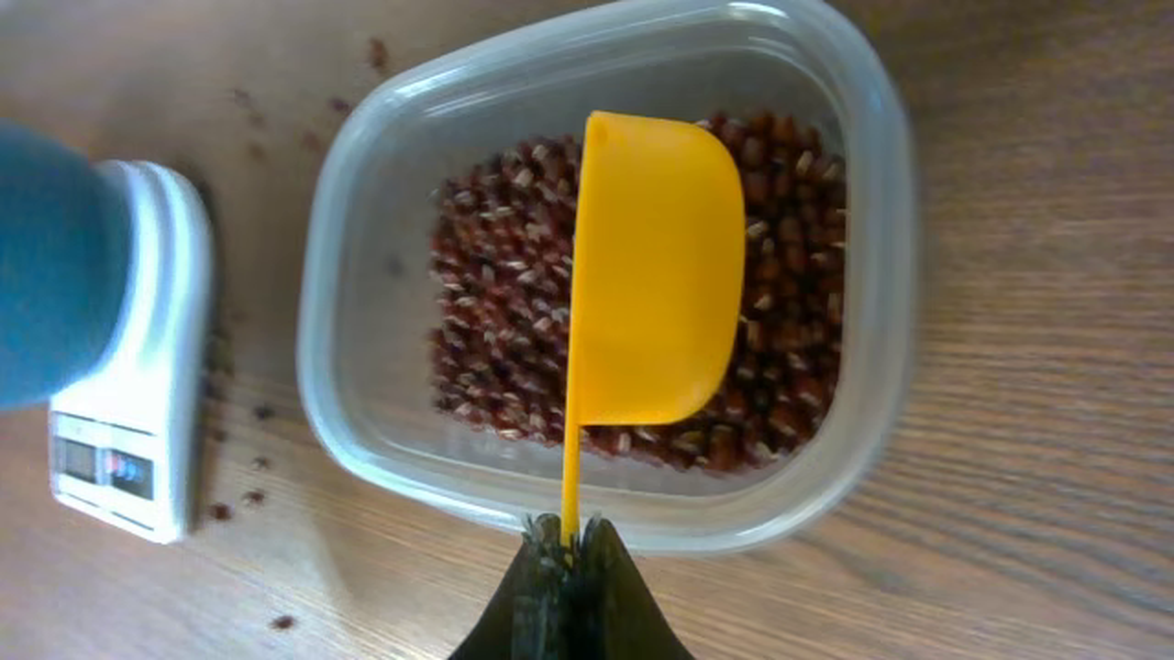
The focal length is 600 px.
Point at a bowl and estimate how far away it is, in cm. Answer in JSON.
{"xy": [657, 57], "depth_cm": 14.1}
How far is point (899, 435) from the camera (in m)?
0.161
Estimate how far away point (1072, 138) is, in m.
0.149
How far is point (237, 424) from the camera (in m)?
0.327
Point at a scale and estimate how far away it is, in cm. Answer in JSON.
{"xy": [123, 415], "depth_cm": 35.0}
